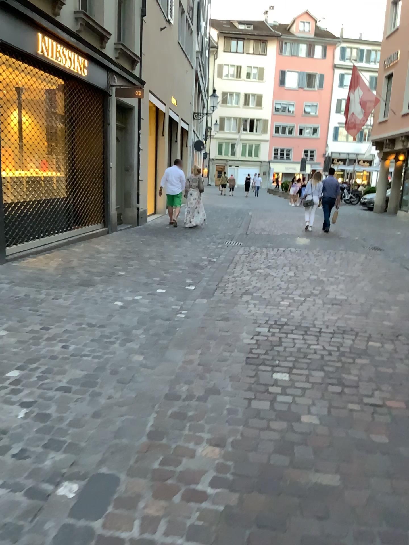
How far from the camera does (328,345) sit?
3.57m

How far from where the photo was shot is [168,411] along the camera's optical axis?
8.25 feet

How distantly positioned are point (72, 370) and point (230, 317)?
67.3 inches

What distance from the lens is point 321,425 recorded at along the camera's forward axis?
240cm

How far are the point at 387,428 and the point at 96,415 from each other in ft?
5.10

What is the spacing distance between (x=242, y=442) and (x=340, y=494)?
513 millimetres

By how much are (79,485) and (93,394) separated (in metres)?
0.80

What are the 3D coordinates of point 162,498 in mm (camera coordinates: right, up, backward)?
(-167, -929, -1815)

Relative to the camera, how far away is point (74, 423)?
2.34 m

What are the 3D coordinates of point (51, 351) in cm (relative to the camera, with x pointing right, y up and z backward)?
(-108, -60, -321)

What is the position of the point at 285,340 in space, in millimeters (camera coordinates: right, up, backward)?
(660, -598, -3654)

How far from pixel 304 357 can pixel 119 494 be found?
6.05 feet

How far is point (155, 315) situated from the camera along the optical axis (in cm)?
421

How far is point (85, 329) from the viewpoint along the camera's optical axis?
3.66 m

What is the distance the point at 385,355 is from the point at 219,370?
1290 mm

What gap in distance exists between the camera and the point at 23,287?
457 cm

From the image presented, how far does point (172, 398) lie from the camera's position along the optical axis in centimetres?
267

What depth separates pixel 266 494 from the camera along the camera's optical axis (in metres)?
1.86
